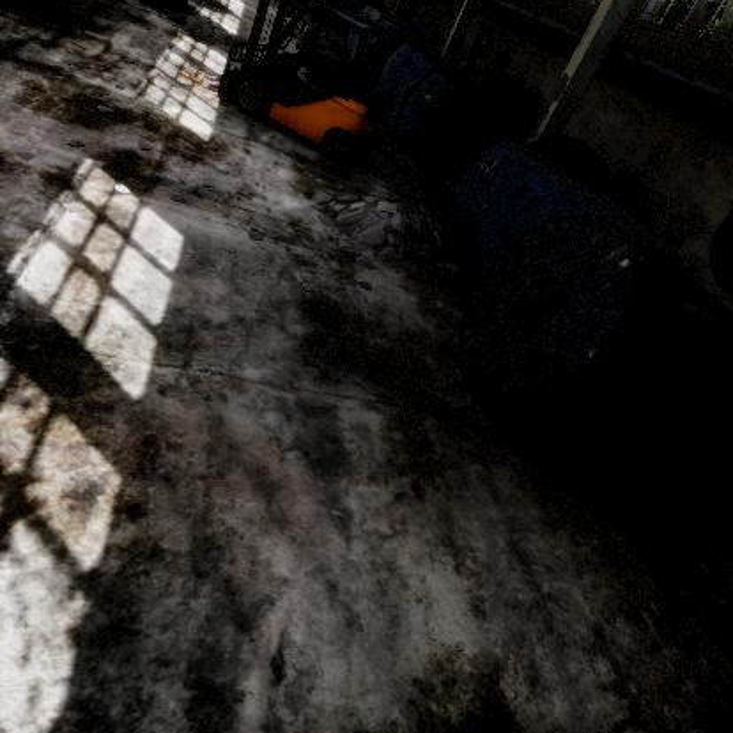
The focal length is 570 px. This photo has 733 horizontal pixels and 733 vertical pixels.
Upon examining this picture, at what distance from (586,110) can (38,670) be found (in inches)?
683

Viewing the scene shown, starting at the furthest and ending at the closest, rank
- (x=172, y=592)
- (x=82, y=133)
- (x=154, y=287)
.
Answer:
(x=82, y=133) → (x=154, y=287) → (x=172, y=592)

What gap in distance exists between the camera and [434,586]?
4.09 m

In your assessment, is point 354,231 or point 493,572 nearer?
point 493,572

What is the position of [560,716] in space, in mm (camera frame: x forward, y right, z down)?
(3697, 1232, 2166)

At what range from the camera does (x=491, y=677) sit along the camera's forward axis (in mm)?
3735

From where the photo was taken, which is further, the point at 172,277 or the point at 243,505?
the point at 172,277

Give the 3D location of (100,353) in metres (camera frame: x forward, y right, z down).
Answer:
(4.62, -2.03, -0.13)

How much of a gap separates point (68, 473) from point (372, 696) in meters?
2.24

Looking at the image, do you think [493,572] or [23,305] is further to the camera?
[23,305]

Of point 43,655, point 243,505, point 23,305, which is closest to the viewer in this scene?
point 43,655

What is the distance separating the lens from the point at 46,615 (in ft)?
10.4

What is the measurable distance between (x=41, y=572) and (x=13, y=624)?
0.89 feet

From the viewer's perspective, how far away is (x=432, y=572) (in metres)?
4.17

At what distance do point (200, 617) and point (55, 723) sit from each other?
746 mm

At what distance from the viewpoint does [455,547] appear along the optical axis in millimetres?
4415

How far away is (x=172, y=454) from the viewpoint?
13.6 ft

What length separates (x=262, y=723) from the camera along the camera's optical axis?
313cm

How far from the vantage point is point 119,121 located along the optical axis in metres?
8.05

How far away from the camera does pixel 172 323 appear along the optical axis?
17.0 ft

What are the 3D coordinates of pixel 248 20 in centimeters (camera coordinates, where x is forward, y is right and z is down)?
(1808, -387, -1148)

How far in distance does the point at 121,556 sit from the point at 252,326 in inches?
100

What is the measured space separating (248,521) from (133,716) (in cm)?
121
